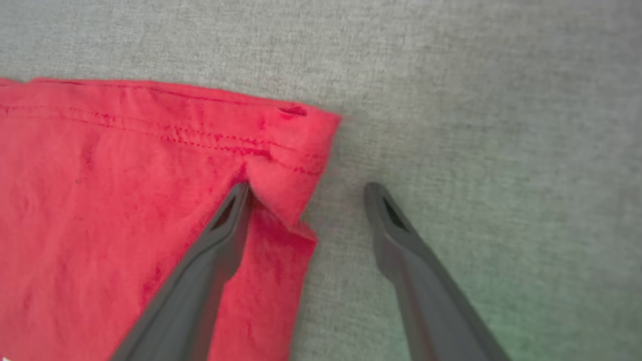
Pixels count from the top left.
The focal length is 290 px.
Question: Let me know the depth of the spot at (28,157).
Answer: 13.6 cm

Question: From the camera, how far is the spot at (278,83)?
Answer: 10.9 cm

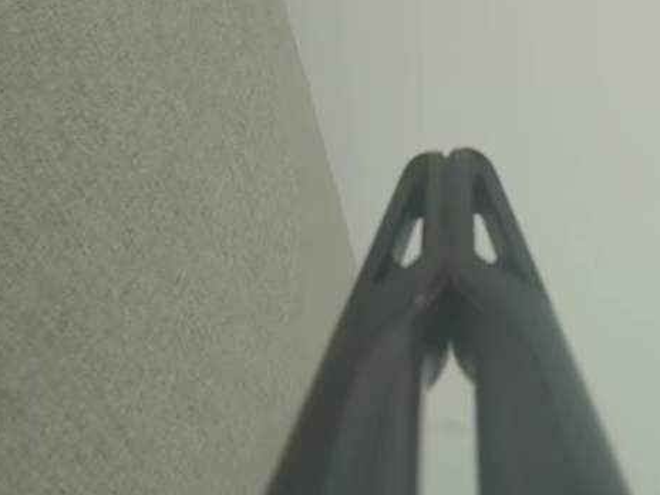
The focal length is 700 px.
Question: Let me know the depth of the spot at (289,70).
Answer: 41.9 cm

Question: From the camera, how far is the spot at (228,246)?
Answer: 32.7 cm

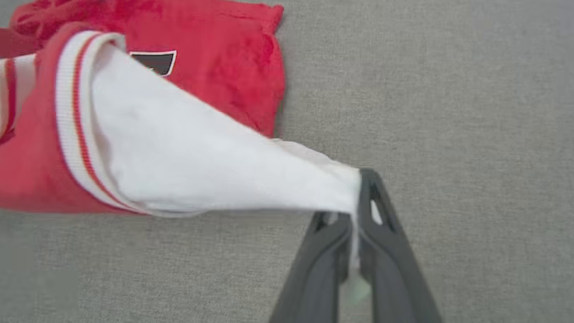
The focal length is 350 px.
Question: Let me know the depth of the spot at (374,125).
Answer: 26.7 cm

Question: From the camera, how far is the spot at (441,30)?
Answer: 29.8 cm

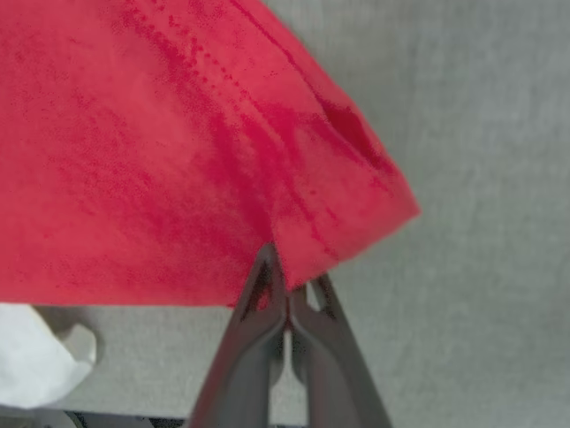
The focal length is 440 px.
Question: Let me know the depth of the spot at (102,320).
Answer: 13.8 cm

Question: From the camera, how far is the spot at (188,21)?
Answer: 10.4 cm

